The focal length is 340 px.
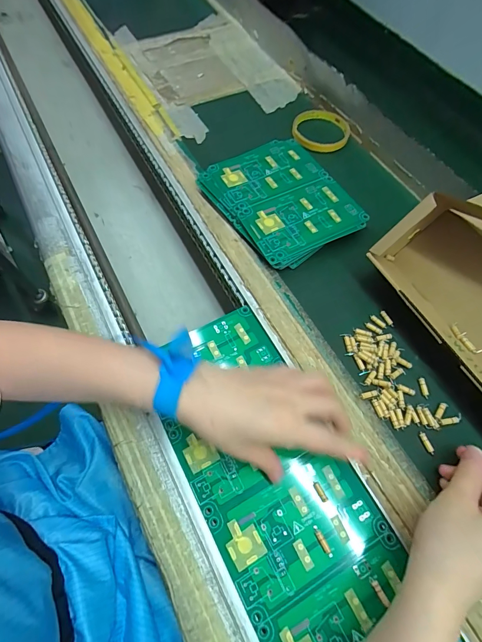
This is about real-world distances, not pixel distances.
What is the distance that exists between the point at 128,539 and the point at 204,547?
0.172 meters

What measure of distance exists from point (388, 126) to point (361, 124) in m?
0.041

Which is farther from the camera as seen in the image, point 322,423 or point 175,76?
point 175,76

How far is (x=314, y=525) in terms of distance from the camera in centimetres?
30.0

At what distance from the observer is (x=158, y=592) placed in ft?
1.283

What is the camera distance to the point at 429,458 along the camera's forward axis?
312mm

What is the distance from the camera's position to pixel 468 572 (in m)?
0.229

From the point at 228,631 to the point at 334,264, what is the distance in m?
0.361

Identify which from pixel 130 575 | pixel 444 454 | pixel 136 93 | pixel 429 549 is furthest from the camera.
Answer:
pixel 136 93

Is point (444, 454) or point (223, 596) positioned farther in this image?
point (444, 454)

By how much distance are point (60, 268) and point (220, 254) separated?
0.618 feet

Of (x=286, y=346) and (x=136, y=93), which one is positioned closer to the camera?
(x=286, y=346)

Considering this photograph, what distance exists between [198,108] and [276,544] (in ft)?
1.925

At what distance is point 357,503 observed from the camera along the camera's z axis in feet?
1.006

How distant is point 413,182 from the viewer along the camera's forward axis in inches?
18.14

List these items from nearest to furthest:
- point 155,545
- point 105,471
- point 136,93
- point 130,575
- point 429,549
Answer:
point 429,549
point 155,545
point 130,575
point 105,471
point 136,93

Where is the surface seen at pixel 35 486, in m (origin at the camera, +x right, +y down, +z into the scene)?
(-0.240, 0.193, 0.401)

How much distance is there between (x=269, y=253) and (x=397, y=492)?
0.264m

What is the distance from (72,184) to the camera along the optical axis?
2.093ft

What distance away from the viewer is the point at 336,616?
10.75 inches

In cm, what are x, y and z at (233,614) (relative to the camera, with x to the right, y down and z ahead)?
(-0.6, 22.8, 26.6)

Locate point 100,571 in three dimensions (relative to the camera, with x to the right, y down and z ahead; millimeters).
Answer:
(-151, 269, 367)

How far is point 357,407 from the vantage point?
0.332 meters
